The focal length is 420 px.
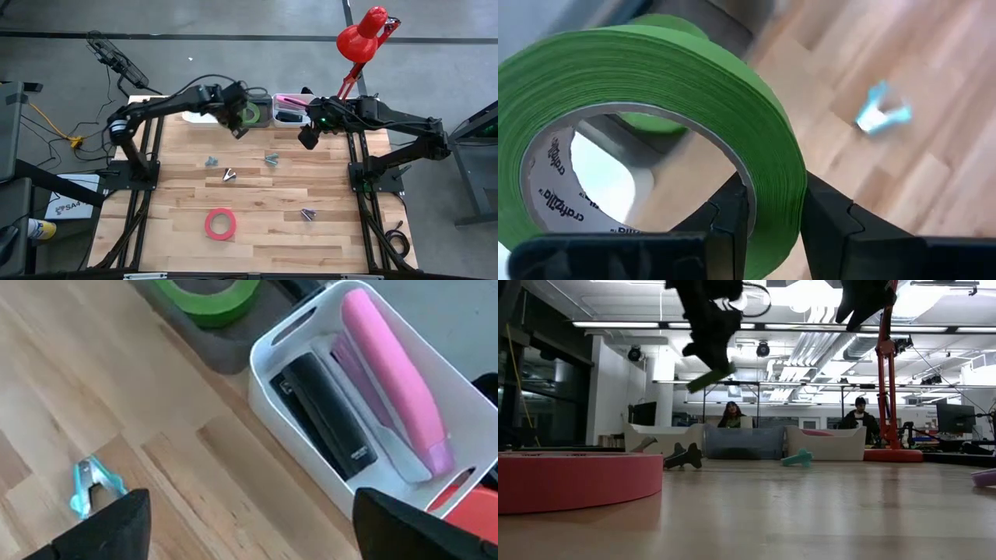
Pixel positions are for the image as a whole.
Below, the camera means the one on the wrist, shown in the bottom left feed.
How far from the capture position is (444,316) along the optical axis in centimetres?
155.6

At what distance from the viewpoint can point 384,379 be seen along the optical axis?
36.4cm

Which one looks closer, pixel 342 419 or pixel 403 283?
pixel 342 419

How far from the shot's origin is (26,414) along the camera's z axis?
0.373 metres

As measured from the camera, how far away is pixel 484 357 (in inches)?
60.02

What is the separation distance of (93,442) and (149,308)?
151 millimetres

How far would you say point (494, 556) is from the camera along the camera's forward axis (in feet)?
0.234

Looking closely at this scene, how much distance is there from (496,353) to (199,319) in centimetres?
146.3

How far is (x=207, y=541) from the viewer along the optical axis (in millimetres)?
362

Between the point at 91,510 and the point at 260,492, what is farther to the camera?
the point at 260,492

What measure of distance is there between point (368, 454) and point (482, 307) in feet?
4.937

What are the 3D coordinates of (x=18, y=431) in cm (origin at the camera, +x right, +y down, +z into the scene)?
(-21.2, 1.1, 36.6)

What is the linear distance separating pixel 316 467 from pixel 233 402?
0.104 m

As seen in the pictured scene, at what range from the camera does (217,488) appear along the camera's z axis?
1.242 feet

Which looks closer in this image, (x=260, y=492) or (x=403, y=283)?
(x=260, y=492)

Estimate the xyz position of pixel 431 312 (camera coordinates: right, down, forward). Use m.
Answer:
(0.655, -0.385, 1.554)

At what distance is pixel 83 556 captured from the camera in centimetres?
6.7
